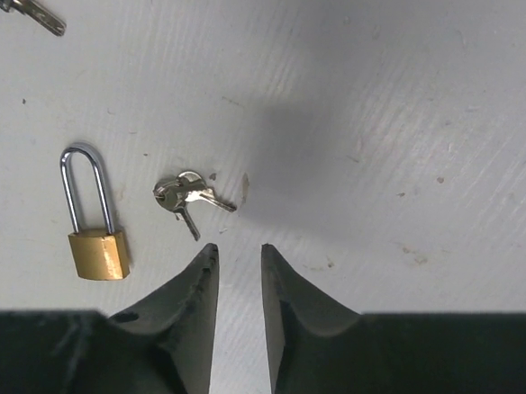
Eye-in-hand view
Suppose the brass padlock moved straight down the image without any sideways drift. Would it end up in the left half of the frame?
Yes.
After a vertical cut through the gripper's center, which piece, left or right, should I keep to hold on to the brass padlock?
Left.
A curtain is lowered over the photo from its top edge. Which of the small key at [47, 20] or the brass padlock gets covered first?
The small key.
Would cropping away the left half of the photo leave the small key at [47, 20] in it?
No.
